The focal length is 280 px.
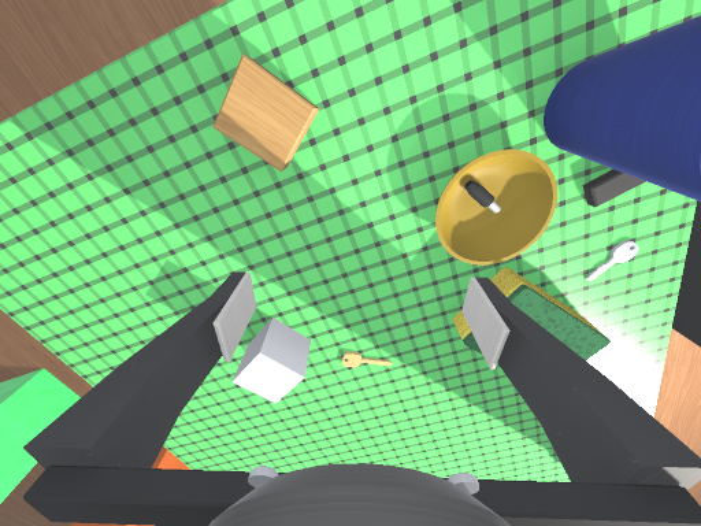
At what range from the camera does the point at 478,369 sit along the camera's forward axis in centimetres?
30.8

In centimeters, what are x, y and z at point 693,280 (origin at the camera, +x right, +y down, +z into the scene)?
(74.4, 3.7, 61.5)

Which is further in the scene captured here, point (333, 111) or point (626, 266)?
point (626, 266)

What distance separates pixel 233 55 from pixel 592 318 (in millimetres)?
373

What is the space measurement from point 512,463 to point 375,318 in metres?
0.327

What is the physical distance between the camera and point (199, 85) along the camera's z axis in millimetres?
184

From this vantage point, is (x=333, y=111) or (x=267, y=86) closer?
(x=267, y=86)

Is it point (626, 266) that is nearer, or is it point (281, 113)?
point (281, 113)

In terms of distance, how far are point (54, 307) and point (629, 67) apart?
0.449 metres

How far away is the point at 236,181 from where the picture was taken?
21.3cm

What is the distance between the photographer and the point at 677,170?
112 millimetres

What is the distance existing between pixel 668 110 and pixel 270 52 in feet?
0.651

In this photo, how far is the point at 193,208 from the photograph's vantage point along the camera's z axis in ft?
0.731

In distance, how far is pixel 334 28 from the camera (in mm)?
171

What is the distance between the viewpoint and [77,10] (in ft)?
2.700

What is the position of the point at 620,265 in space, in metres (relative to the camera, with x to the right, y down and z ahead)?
(0.237, 0.002, 0.249)

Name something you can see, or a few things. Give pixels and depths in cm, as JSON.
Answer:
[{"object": "bowl", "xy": [515, 197], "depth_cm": 21.6}, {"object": "cup", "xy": [637, 108], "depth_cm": 12.2}, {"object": "key", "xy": [358, 359], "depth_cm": 29.5}, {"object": "plug", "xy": [481, 195], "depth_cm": 20.4}, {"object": "block", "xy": [264, 114], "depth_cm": 17.2}]

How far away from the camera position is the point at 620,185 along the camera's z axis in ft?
0.675
